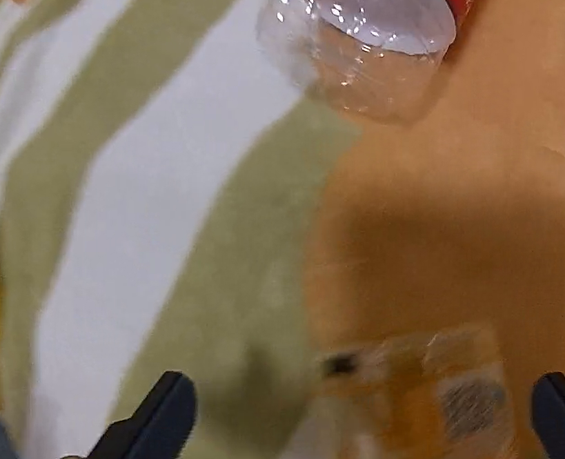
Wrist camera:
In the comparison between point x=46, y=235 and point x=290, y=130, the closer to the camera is point x=290, y=130.
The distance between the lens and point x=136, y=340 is 13.5cm.
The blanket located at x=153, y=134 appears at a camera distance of 15.0cm.
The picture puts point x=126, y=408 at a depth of 13.2cm.
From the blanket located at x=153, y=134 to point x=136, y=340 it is 7.3cm.
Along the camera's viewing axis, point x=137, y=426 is 8.0cm out.
